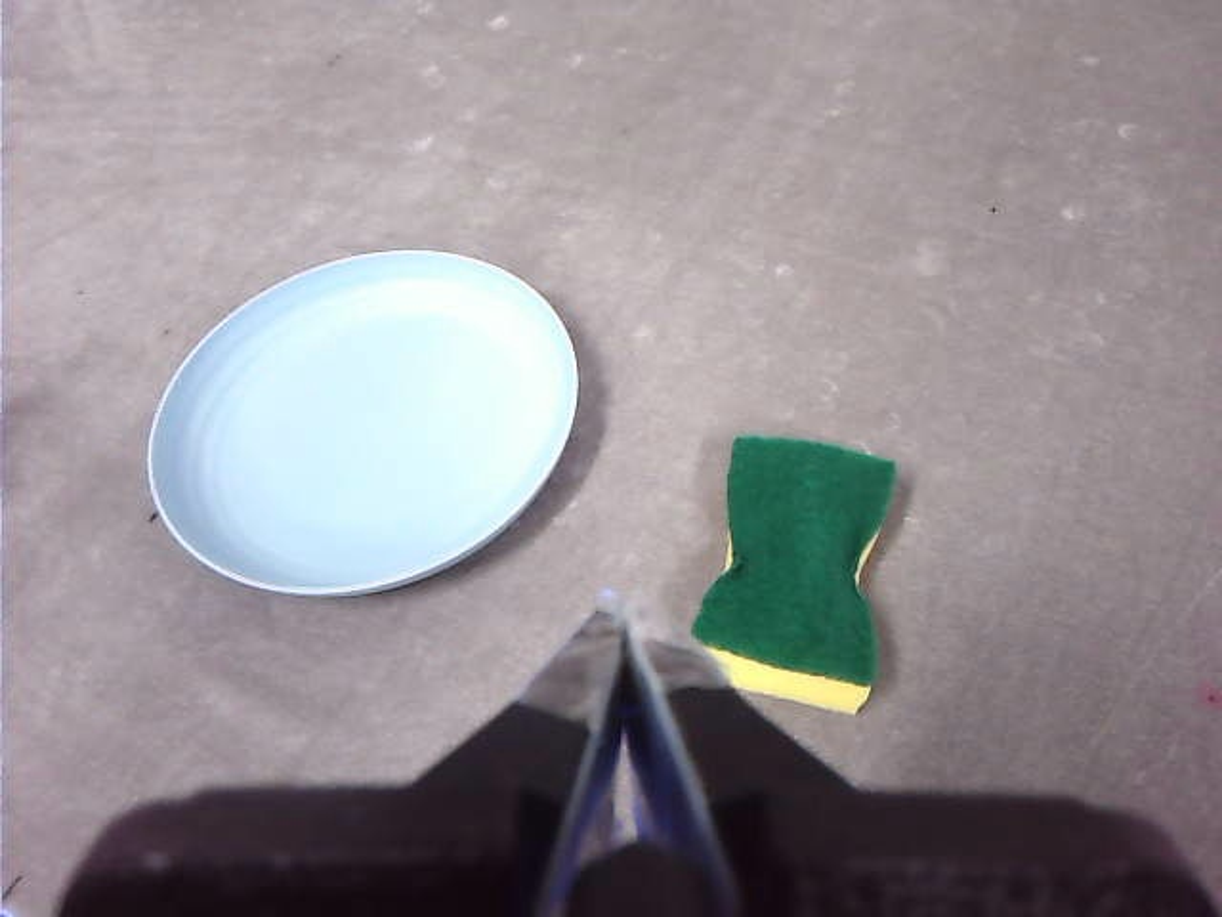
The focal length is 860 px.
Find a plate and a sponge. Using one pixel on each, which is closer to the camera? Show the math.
Plate: at (371, 419), depth ≈ 41.9 cm
Sponge: at (783, 621), depth ≈ 31.7 cm
Depths: 31.7 < 41.9
Closer to the camera: sponge
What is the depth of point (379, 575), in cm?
36.3
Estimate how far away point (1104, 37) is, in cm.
55.3
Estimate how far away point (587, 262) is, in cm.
48.0
